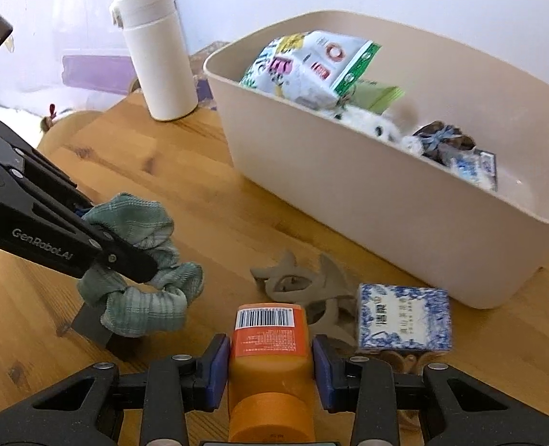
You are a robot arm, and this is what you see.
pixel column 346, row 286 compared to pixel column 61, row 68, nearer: Pixel column 346, row 286.
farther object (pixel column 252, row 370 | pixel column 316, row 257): Pixel column 316, row 257.
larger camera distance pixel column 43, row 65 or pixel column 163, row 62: Pixel column 43, row 65.
